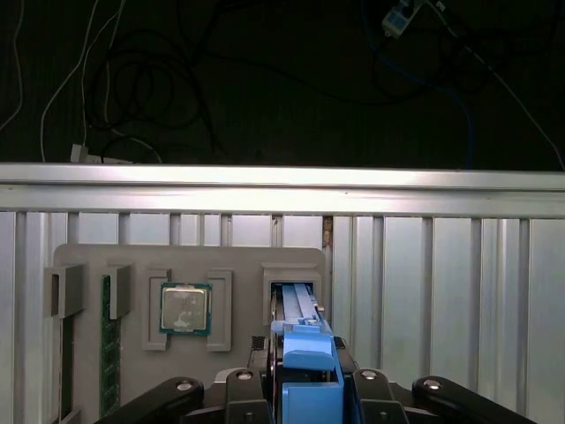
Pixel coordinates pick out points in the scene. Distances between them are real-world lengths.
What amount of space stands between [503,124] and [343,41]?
1.917ft

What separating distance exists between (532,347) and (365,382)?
25.2cm

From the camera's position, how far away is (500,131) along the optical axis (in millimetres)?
1123

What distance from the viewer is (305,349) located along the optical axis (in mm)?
122

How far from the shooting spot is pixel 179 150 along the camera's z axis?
3.595ft

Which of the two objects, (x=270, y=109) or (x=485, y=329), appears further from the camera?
(x=270, y=109)

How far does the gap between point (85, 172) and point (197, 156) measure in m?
0.850

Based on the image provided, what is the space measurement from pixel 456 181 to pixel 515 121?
1088 millimetres

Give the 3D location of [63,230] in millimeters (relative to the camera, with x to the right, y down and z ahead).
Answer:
(-170, 11, 268)

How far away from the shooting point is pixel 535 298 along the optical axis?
278mm

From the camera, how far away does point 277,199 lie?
10.76 inches

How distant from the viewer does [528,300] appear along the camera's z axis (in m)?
0.278

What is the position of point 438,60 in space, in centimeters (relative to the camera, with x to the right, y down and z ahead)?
(50.2, -50.2, 111.3)

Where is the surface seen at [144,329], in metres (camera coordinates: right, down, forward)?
(-0.101, 0.083, 0.253)

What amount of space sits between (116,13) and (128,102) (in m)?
0.285

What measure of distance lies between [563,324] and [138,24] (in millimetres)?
1273

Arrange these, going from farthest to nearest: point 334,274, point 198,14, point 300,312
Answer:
point 198,14 > point 334,274 > point 300,312

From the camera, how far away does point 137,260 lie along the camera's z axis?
261 mm

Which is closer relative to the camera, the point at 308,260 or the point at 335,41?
the point at 308,260

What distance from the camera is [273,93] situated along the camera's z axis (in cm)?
109.9

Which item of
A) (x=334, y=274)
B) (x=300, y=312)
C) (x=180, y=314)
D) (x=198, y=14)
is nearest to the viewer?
(x=300, y=312)

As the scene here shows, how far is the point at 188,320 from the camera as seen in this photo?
0.828 feet

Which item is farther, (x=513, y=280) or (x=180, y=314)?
(x=513, y=280)
